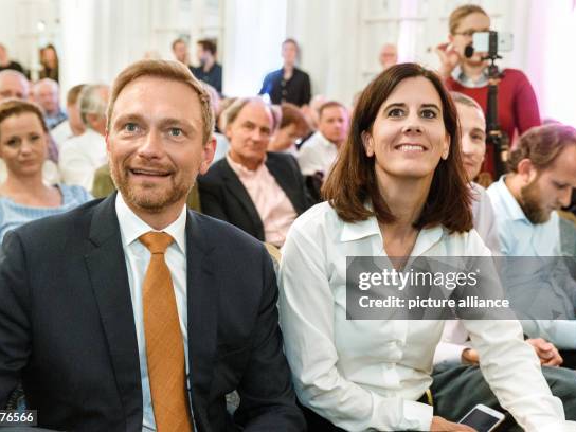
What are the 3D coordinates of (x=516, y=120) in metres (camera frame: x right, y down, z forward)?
(1.16, -0.49, 3.87)

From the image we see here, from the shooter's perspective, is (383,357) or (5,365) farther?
(383,357)

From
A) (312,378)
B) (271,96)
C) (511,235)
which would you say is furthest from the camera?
(271,96)

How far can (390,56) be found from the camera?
7.36m

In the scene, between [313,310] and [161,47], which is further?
[161,47]

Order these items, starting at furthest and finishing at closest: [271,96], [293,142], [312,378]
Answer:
[271,96] → [293,142] → [312,378]

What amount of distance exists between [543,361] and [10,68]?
23.1ft

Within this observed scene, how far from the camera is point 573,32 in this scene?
19.6 feet

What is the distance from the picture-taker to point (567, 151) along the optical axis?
255cm

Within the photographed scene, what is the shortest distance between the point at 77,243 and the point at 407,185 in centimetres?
74

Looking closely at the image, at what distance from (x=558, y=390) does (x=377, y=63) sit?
651 cm

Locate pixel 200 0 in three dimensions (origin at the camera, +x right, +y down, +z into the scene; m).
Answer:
(-0.95, -2.33, 8.22)

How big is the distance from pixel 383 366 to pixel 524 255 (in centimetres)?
105

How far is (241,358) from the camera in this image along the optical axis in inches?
58.4

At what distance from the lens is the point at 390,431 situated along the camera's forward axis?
1.57 metres

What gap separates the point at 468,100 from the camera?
8.16 ft

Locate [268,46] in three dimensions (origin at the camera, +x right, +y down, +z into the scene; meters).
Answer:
(-0.20, -1.74, 7.79)

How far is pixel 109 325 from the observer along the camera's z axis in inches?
53.1

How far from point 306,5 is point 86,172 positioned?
3985 millimetres

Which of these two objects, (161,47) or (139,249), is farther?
(161,47)

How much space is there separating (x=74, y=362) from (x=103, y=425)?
123mm

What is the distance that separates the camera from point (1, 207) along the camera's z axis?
283 centimetres
